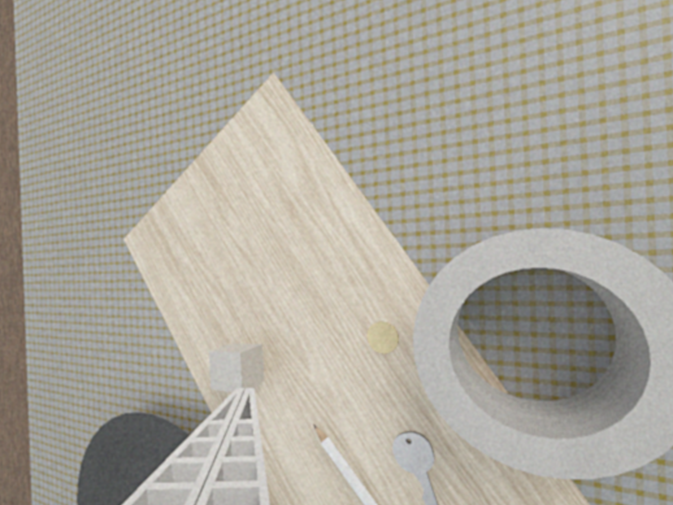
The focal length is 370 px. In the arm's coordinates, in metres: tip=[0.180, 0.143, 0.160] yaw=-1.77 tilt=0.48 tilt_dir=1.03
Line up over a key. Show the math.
Key: pixel (419, 464)
Going straight down, the gripper lands at: (355, 337)
Error right in the picture ≈ 0.041 m
Error up in the picture ≈ -0.076 m
Picture right, in the arm's axes = (cos(yaw), sin(yaw)) = (cos(-1.77), sin(-1.77)) = (-0.198, -0.980)
Picture up, in the arm's axes = (-sin(yaw), cos(yaw)) = (0.980, -0.198)
Move = error right · picture right + error up · picture up = 0.041 · (-0.198, -0.980) + (-0.076) · (0.980, -0.198) = (-0.083, -0.025) m
Goal = tip + move = (0.180, 0.143) + (-0.083, -0.025) = (0.097, 0.118) m
Length of the move = √((-0.083)² + (-0.025)²) = 0.087 m
Lined up before the move (within 0.02 m)? 0.087 ≥ 0.02, so no
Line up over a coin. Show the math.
Coin: pixel (382, 336)
Going straight down, the gripper lands at: (355, 337)
Error right in the picture ≈ 0.019 m
Error up in the picture ≈ 0.002 m
Picture right, in the arm's axes = (cos(yaw), sin(yaw)) = (cos(-1.77), sin(-1.77)) = (-0.198, -0.980)
Picture up, in the arm's axes = (-sin(yaw), cos(yaw)) = (0.980, -0.198)
Move = error right · picture right + error up · picture up = 0.019 · (-0.198, -0.980) + 0.002 · (0.980, -0.198) = (-0.002, -0.019) m
Goal = tip + move = (0.180, 0.143) + (-0.002, -0.019) = (0.178, 0.124) m
Length of the move = √((-0.002)² + (-0.019)²) = 0.019 m
Lined up before the move (within 0.02 m)? 0.019 < 0.02, so yes
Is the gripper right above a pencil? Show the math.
Pencil: pixel (370, 504)
Going straight down, the gripper lands at: (355, 337)
Error right in the picture ≈ 0.010 m
Error up in the picture ≈ -0.108 m
Picture right, in the arm's axes = (cos(yaw), sin(yaw)) = (cos(-1.77), sin(-1.77)) = (-0.198, -0.980)
Picture up, in the arm's axes = (-sin(yaw), cos(yaw)) = (0.980, -0.198)
Move = error right · picture right + error up · picture up = 0.010 · (-0.198, -0.980) + (-0.108) · (0.980, -0.198) = (-0.108, 0.012) m
Goal = tip + move = (0.180, 0.143) + (-0.108, 0.012) = (0.072, 0.155) m
Length of the move = √((-0.108)² + 0.012²) = 0.109 m
Lined up (within 0.02 m)? 0.109 ≥ 0.02, so no
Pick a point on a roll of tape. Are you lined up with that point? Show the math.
Roll of tape: pixel (594, 418)
Going straight down, the gripper lands at: (355, 337)
Error right in the picture ≈ 0.125 m
Error up in the picture ≈ -0.022 m
Picture right, in the arm's axes = (cos(yaw), sin(yaw)) = (cos(-1.77), sin(-1.77)) = (-0.198, -0.980)
Picture up, in the arm's axes = (-sin(yaw), cos(yaw)) = (0.980, -0.198)
Move = error right · picture right + error up · picture up = 0.125 · (-0.198, -0.980) + (-0.022) · (0.980, -0.198) = (-0.046, -0.118) m
Goal = tip + move = (0.180, 0.143) + (-0.046, -0.118) = (0.134, 0.025) m
Length of the move = √((-0.046)² + (-0.118)²) = 0.127 m
Lined up (within 0.02 m)? 0.127 ≥ 0.02, so no
